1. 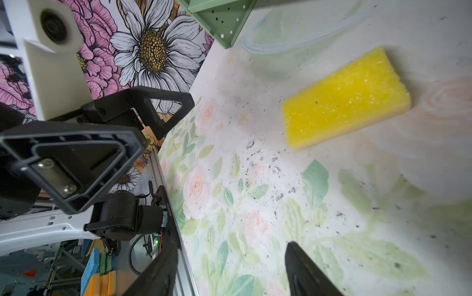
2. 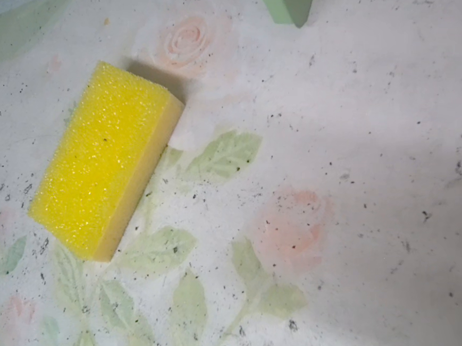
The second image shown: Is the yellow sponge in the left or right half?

left

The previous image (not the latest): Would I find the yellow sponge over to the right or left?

right

